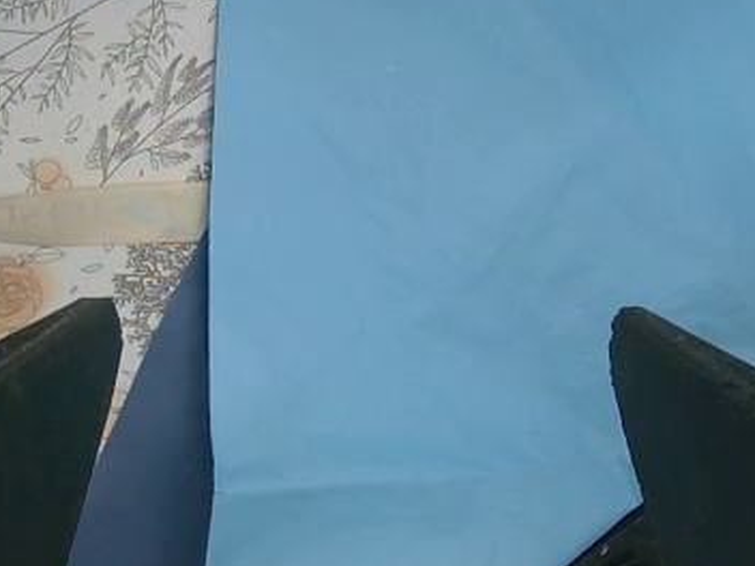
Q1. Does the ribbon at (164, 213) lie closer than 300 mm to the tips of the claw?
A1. Yes.

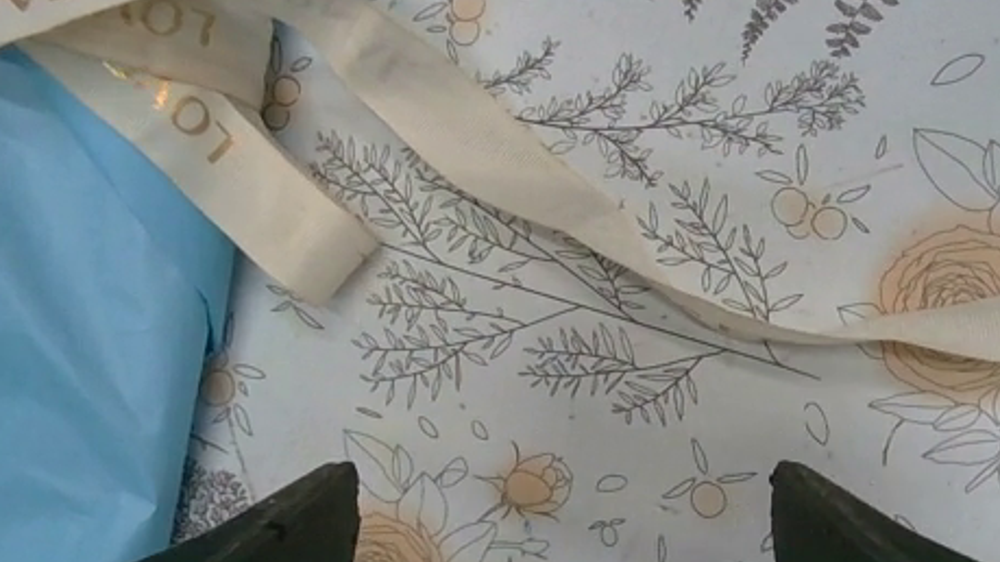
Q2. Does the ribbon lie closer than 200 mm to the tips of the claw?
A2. Yes.

